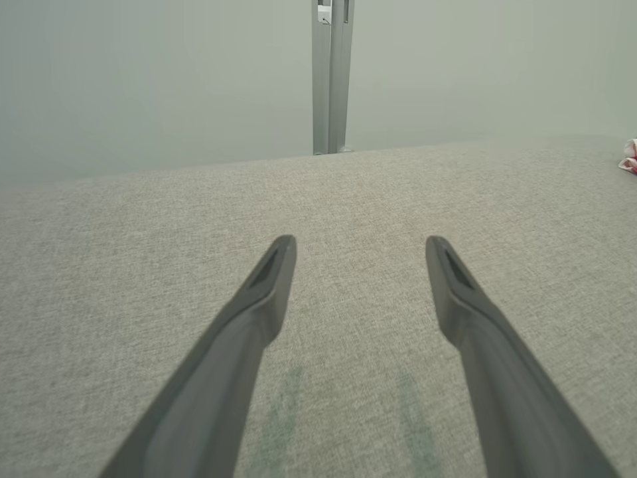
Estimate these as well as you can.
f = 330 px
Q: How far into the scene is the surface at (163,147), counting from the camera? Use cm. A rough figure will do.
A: 52 cm or so.
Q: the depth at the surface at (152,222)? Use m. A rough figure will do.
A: Close to 0.22 m.
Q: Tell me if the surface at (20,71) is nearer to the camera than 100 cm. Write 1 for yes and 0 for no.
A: 1
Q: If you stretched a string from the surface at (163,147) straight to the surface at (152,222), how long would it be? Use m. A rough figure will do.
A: approx 0.35 m
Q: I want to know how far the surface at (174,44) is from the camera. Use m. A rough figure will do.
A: Roughly 0.45 m from the viewpoint.
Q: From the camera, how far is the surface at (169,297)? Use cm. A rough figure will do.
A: I'd say 17 cm.
